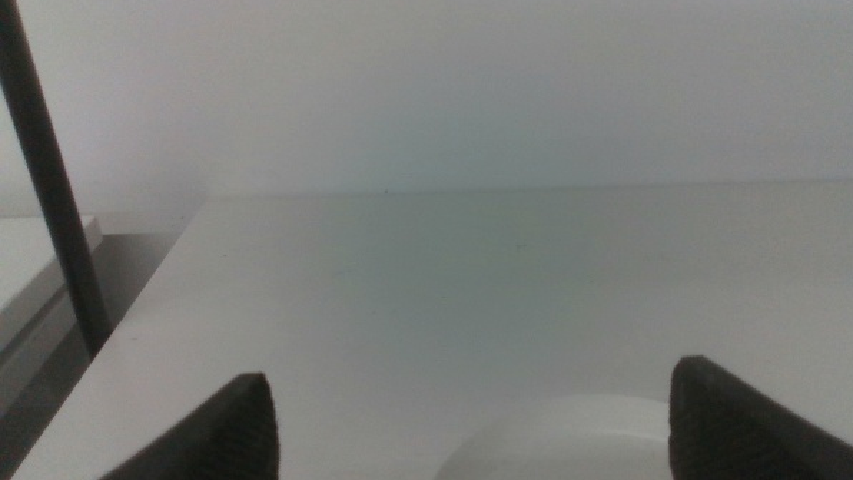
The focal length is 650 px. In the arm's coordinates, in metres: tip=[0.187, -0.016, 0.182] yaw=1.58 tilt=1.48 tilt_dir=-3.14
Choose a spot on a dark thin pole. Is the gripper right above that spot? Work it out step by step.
Dark thin pole: at (52, 202)
Going straight down, the gripper lands: below the image
Offset right in the image ≈ -0.260 m
Offset up in the image ≈ 0.297 m
Image right, in the arm's axes = (cos(yaw), sin(yaw)) = (cos(1.58), sin(1.58)) = (-0.009, 1.000)
Image up, in the arm's axes = (-sin(yaw), cos(yaw)) = (-1.000, -0.009)
Move = offset right * image right + offset up * image up = -0.260 * (-0.009, 1.000) + 0.297 * (-1.000, -0.009) = (-0.295, -0.263) m
New position = tip + move = (0.187, -0.016) + (-0.295, -0.263) = (-0.108, -0.279) m
Length of the move = sqrt((-0.295)^2 + (-0.263)^2) = 0.395 m
Lined up (within 0.02 m)? 0.395 >= 0.02, so no
